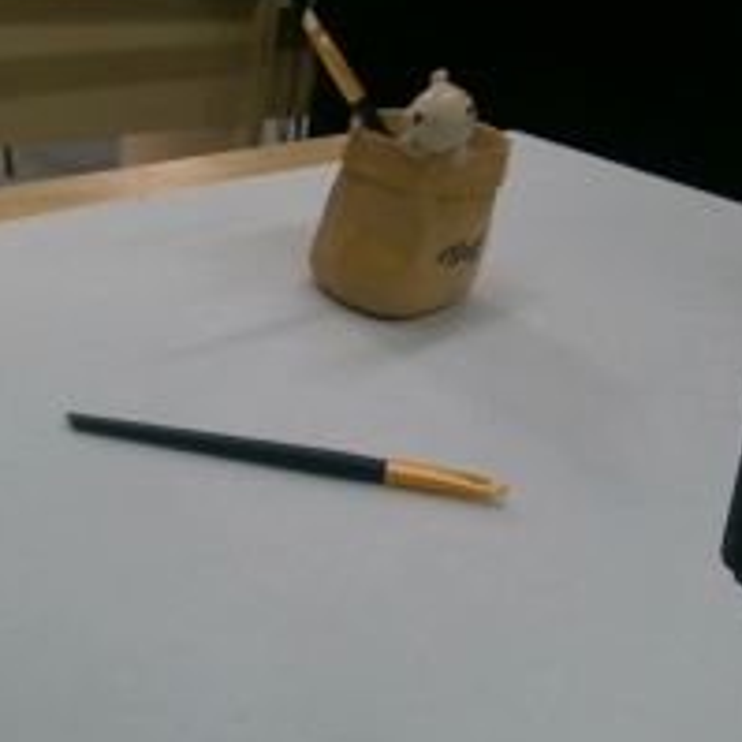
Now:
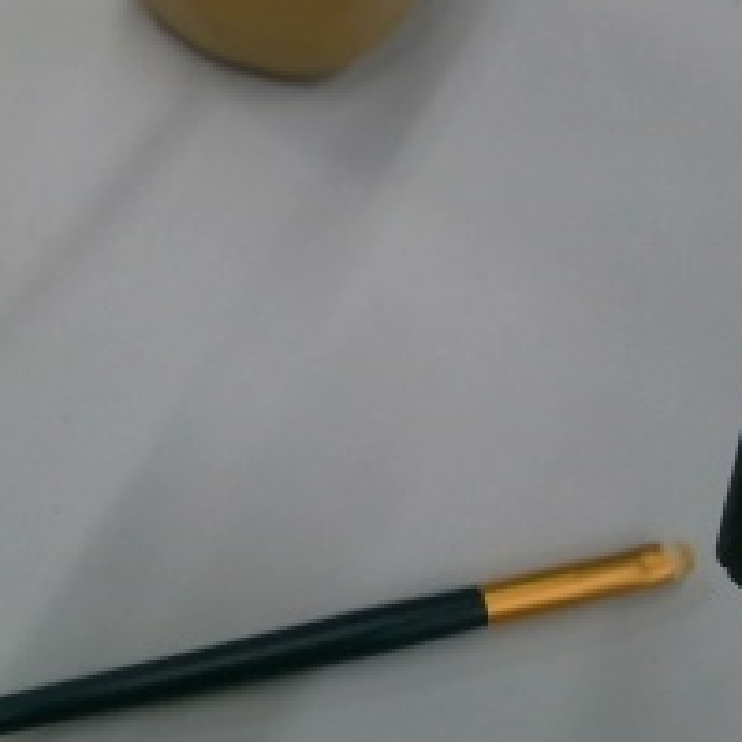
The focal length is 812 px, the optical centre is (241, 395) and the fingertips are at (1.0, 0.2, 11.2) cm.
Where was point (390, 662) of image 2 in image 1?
[329, 484]
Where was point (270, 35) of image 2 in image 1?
[368, 287]
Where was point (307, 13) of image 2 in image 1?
[388, 278]
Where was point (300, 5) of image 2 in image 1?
[385, 274]
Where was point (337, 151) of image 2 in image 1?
[389, 343]
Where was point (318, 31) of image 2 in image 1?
[392, 289]
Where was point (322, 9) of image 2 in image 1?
[395, 277]
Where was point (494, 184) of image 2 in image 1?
[466, 370]
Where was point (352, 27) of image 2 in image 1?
[409, 292]
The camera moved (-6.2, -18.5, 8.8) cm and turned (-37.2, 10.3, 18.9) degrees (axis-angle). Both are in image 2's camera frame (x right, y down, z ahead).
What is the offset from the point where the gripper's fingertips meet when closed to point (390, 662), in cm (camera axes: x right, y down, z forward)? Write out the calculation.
In image 1: (329, 484)
Lens distortion: small
Corrected for the turn = (329, 484) rotated by (37.2, -10.3, -18.9) degrees = (111, -96)
Disparity in y = -96 - 662 = -758 px
Pixels from centre = -96 - 395 = -491 px
Depth = (focal length · move down - pixels from centre · move ahead) / disparity = (812 · (-18.5) - (-491) · 8.8) / (-758) = (-15022 - (-4320.8)) / (-758) = -10701.2 / (-758) = 14.1 cm
Right of the camera = (x - centre x) · depth / focal length = (390 - 241) · 14.1 / 812 = 2.6 cm
Down from the camera = (y - centre y) · depth / focal length = (662 - 395) · 14.1 / 812 = 4.6 cm
From the fingertips = (right, down, depth) - fingertips = (2.6, 4.6, 14.1) - (1.0, 0.2, 11.2) = (1.6, 4.4, 2.9) cm
Between the fingers? no
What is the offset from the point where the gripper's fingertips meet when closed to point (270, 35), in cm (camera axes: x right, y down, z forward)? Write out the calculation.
In image 1: (368, 287)
Lens distortion: small
Corrected for the turn = (368, 287) rotated by (37.2, -10.3, -18.9) degrees = (67, -424)
Disparity in y = -424 - 35 = -459 px
Pixels from centre = -424 - 395 = -819 px
Depth = (focal length · move down - pixels from centre · move ahead) / disparity = (812 · (-18.5) - (-819) · 8.8) / (-459) = (-15022 - (-7207.2)) / (-459) = -7814.8 / (-459) = 17.0 cm
Right of the camera = (x - centre x) · depth / focal length = (270 - 241) · 17.0 / 812 = 0.6 cm
Down from the camera = (y - centre y) · depth / focal length = (35 - 395) · 17.0 / 812 = -7.5 cm
From the fingertips = (right, down, depth) - fingertips = (0.6, -7.5, 17.0) - (1.0, 0.2, 11.2) = (-0.4, -7.7, 5.8) cm
Between the fingers? no
